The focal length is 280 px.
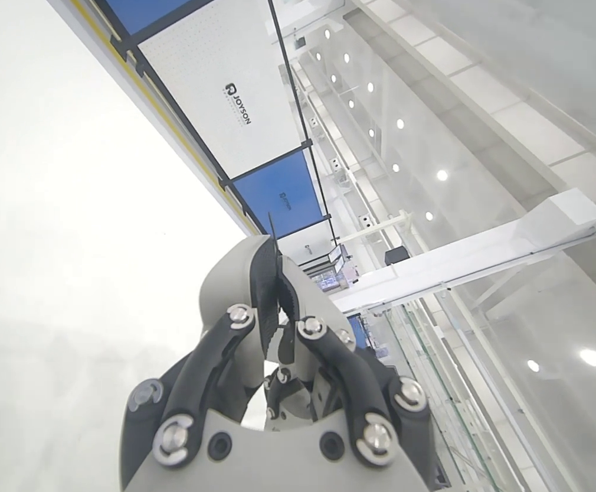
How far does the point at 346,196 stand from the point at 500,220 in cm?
292.2

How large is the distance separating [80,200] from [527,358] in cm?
600.8

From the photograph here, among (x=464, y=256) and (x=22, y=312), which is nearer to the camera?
(x=22, y=312)

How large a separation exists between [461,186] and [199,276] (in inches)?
210.34

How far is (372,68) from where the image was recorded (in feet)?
18.601

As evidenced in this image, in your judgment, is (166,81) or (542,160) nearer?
(166,81)

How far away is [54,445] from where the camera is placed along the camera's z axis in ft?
0.446

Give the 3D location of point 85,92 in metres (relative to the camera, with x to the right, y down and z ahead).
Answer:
(-0.246, -0.178, 0.291)

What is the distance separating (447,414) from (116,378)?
6.367 m

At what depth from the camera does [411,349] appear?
5461 millimetres

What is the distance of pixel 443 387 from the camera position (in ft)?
16.615

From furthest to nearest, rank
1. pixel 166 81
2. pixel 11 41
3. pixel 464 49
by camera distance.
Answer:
pixel 464 49
pixel 166 81
pixel 11 41

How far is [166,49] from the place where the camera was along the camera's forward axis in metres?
1.734

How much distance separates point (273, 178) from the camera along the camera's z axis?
282.3cm

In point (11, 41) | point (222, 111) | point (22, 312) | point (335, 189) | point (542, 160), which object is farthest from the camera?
point (335, 189)

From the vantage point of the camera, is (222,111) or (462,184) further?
(462,184)

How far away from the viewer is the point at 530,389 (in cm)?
448.0

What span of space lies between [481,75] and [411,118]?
54.03 inches

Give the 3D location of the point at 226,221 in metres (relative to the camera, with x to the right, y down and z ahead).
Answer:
(-0.173, -0.059, 0.629)

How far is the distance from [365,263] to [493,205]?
2379 mm

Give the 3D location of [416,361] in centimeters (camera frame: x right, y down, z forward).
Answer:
(232.6, 228.3, 537.1)

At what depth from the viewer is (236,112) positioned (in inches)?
85.47

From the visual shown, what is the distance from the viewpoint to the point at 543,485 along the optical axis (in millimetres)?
4135
